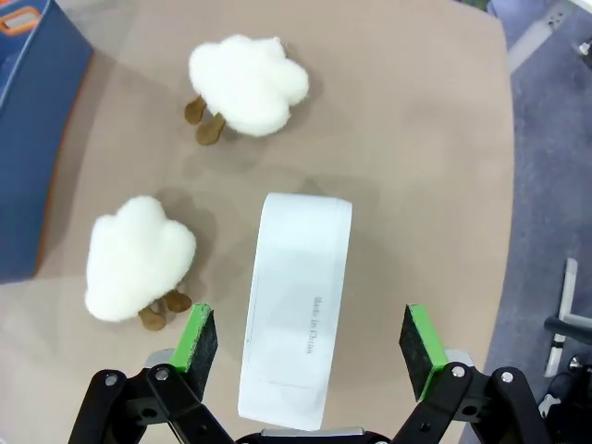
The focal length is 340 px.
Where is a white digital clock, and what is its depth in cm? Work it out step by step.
Position in the image: (297, 277)
Edges: (249, 304), (338, 316)
Span in the image = sqrt((338 - 249)^2 + (316 - 304)^2) = 90 px
Physical span: about 4.6 cm
Distance = focal length * physical span / span in the image = 340 * 4.6 / 90 = 17.4 cm
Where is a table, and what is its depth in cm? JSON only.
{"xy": [416, 139], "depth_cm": 24.1}
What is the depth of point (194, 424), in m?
0.077
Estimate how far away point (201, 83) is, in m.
0.226
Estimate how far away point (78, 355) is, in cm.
24.3
